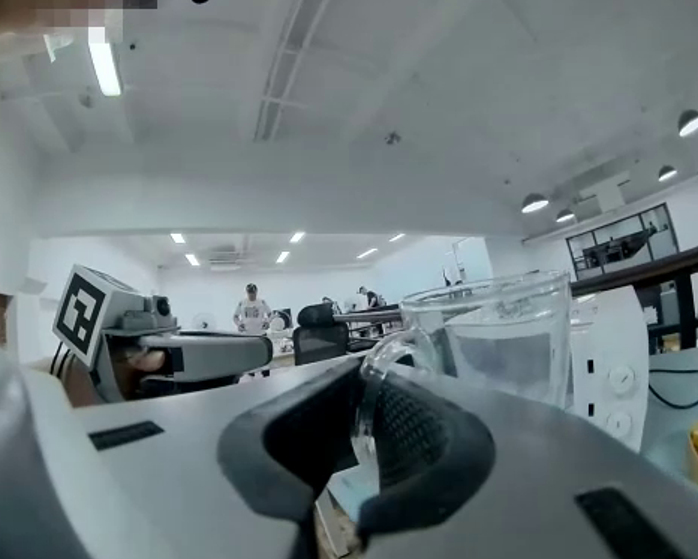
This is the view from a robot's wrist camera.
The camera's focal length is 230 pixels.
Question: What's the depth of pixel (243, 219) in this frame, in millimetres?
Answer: Roughly 2578 millimetres

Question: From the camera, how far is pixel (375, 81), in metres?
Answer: Roughly 2.009 metres

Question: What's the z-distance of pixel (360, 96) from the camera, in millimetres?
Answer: Roughly 2214 millimetres

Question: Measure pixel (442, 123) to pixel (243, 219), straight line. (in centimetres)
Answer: Roughly 313.7 centimetres

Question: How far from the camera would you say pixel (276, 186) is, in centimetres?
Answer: Roughly 270.2 centimetres

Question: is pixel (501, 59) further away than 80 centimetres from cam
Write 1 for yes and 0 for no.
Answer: 1

